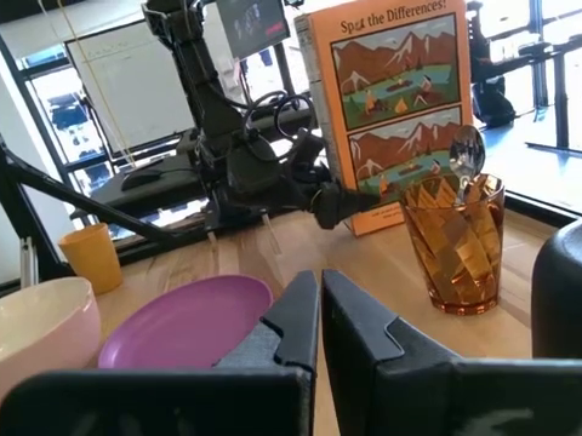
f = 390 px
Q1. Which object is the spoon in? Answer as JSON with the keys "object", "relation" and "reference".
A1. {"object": "spoon", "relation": "in", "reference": "amber translucent cup"}

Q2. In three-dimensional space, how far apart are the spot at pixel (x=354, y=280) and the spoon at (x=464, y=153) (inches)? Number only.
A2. 7.6

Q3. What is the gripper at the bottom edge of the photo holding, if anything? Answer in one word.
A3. Nothing

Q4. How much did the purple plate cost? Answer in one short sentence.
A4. The photo can't tell me what the plate cost.

